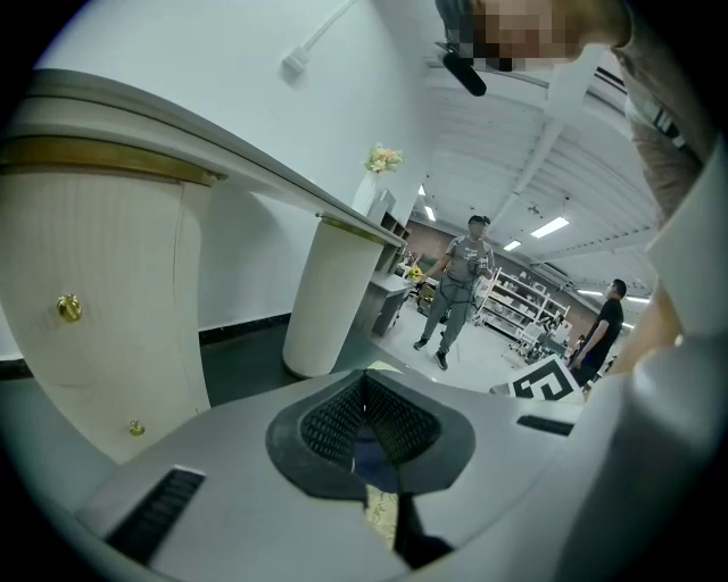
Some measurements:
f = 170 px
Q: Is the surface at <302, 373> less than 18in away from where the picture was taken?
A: no
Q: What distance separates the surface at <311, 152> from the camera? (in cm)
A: 68.5cm
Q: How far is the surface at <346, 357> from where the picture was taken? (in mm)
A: 1066mm
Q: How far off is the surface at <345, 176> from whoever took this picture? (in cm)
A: 94.5cm
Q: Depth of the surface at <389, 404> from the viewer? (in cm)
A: 7.6cm
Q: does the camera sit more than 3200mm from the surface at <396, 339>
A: no
